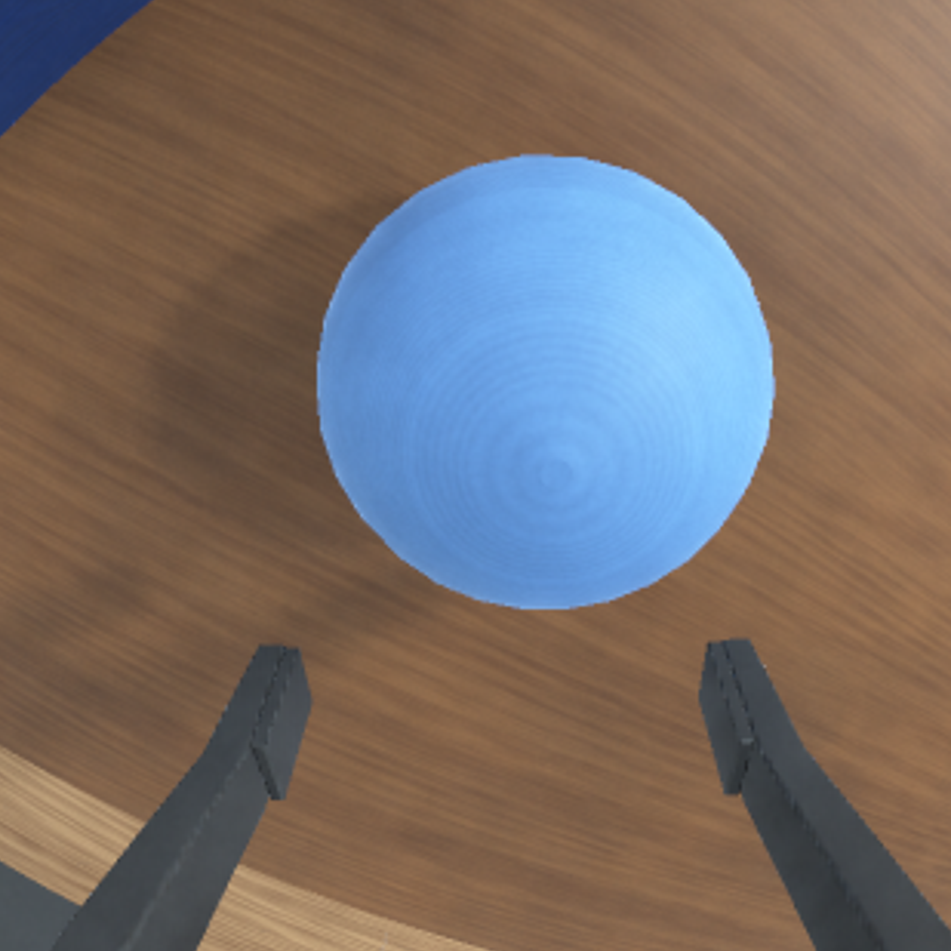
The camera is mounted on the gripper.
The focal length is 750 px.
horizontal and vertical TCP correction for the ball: right: 6 mm / up: 51 mm
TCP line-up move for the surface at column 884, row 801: right: 123 mm / down: 111 mm
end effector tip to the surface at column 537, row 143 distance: 96 mm
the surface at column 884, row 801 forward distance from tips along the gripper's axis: 53 mm
